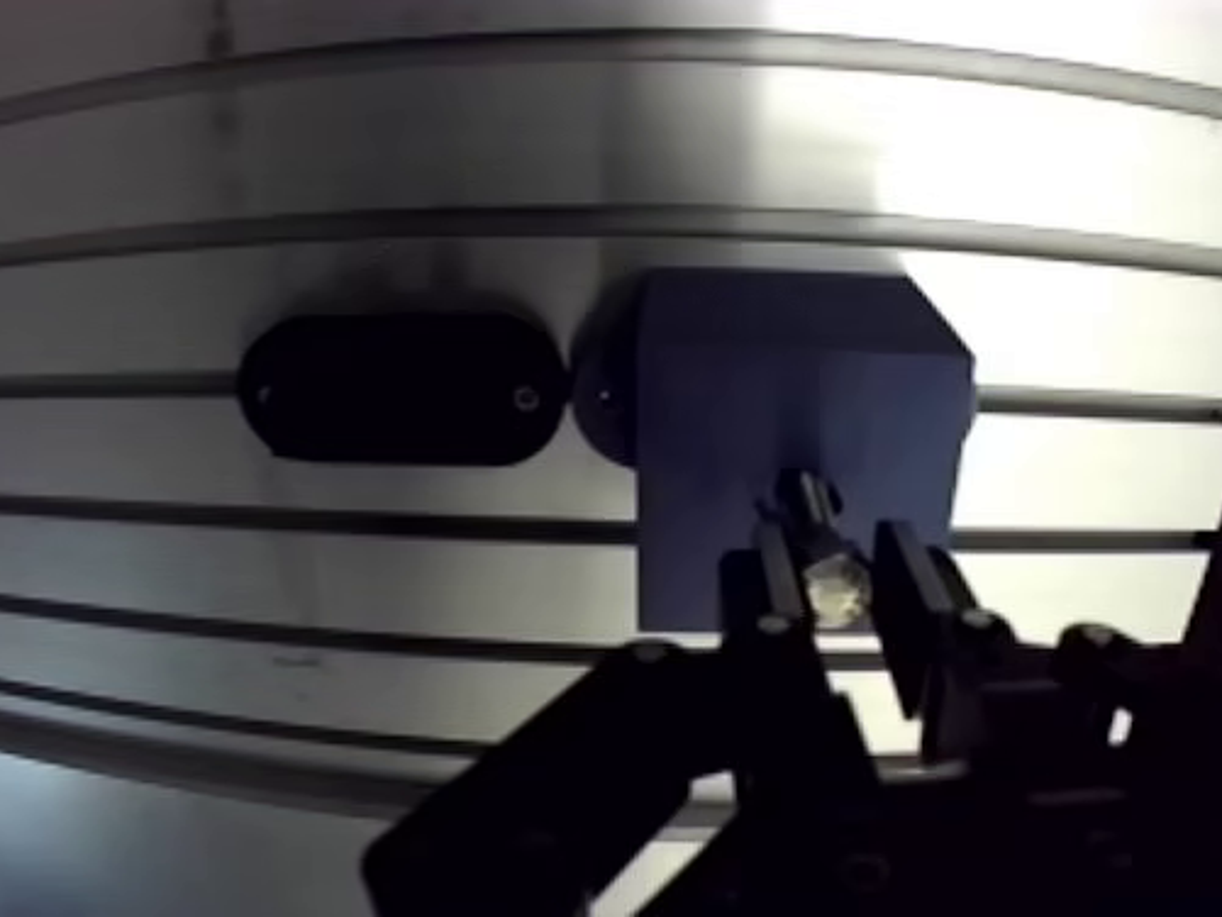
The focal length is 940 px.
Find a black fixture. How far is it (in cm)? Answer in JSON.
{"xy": [401, 391], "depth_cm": 26.4}
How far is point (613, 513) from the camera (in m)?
0.296
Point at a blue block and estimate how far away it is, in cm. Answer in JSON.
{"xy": [798, 428], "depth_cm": 20.5}
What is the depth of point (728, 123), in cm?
24.1
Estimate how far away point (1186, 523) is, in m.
0.292
